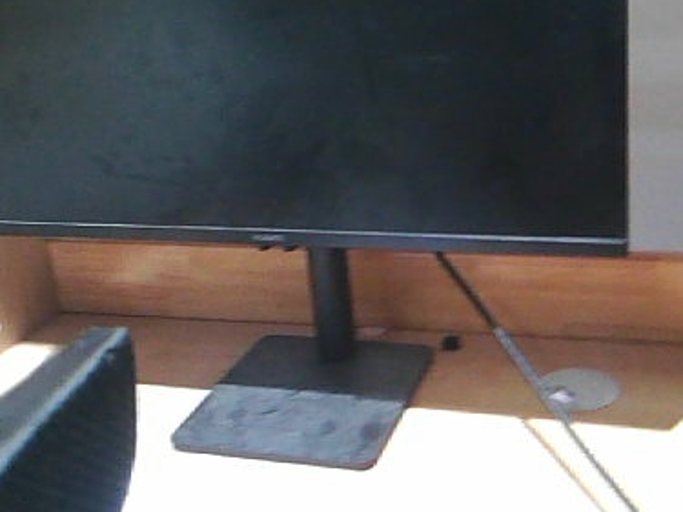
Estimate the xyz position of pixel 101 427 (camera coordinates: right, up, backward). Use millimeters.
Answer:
(-28, -20, -112)

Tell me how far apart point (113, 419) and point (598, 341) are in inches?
30.21

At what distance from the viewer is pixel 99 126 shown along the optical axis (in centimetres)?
72.6

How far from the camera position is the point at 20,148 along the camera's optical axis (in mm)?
759

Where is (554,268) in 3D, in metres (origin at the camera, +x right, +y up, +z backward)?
(0.197, -0.013, -0.823)

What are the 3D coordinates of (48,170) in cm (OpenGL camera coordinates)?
(-23.6, 7.1, -75.6)

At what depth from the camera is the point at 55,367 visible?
0.11 metres

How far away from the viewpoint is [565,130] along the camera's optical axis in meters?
0.60

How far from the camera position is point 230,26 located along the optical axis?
0.66 m

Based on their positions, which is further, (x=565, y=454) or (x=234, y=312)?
(x=234, y=312)

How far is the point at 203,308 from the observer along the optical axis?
96.3 cm

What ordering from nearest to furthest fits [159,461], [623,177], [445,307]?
[623,177], [159,461], [445,307]

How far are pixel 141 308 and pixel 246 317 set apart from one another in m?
0.12

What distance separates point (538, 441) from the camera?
697 mm

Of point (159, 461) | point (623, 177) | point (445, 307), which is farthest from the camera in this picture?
point (445, 307)

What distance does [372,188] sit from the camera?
0.66 metres

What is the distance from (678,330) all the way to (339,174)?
1.183ft

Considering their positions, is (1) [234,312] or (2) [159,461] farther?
(1) [234,312]

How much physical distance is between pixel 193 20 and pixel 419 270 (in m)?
0.33

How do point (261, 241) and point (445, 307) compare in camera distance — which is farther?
point (445, 307)

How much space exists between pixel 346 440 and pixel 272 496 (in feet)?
0.25

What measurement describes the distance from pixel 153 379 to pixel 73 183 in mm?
206

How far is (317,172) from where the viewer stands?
67.3 cm
